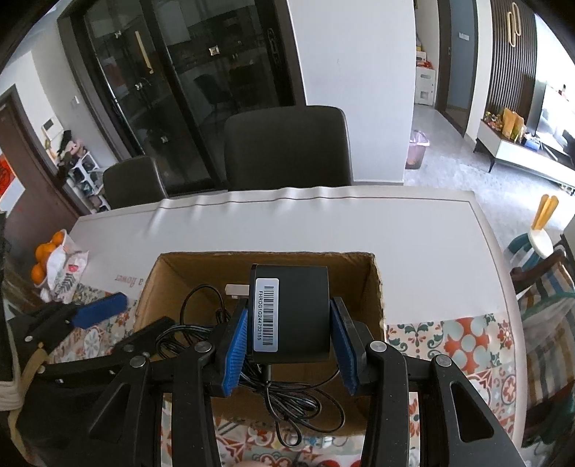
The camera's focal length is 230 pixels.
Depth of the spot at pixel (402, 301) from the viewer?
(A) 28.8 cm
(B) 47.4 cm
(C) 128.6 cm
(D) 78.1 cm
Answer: A
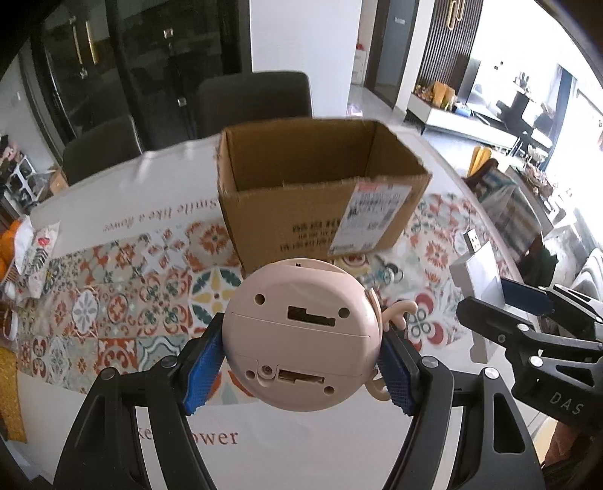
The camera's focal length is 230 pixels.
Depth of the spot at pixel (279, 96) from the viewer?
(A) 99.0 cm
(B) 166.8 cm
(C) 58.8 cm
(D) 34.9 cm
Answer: C
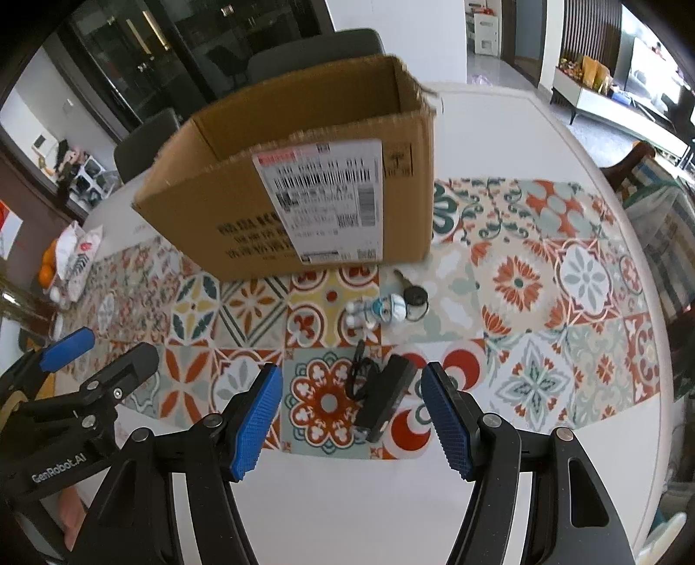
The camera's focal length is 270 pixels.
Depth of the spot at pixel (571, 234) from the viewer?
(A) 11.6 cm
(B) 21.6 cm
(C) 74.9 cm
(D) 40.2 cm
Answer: B
